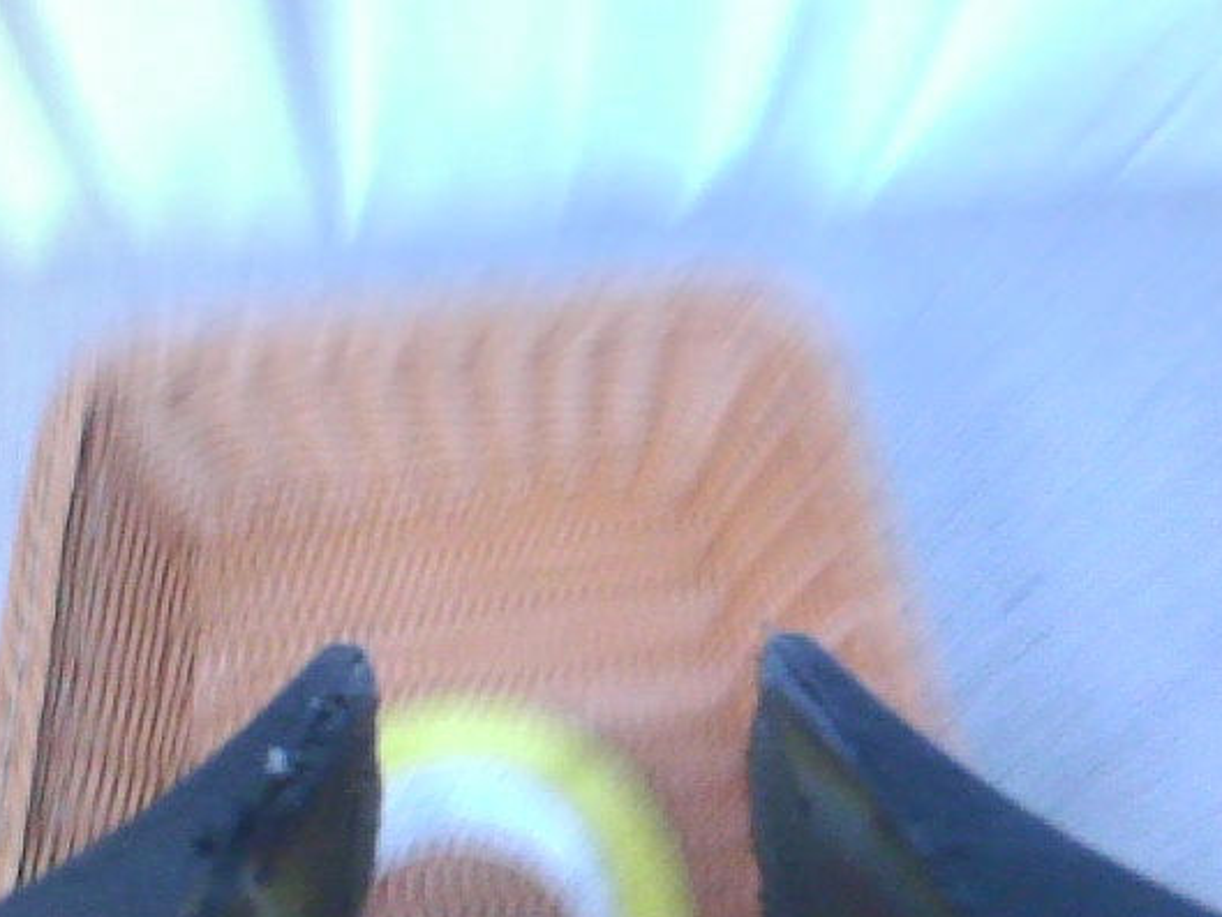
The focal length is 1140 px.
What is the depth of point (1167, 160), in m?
0.499
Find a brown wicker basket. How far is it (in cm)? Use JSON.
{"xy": [555, 502], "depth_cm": 39.5}
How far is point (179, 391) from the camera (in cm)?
35.8
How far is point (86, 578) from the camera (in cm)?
33.1
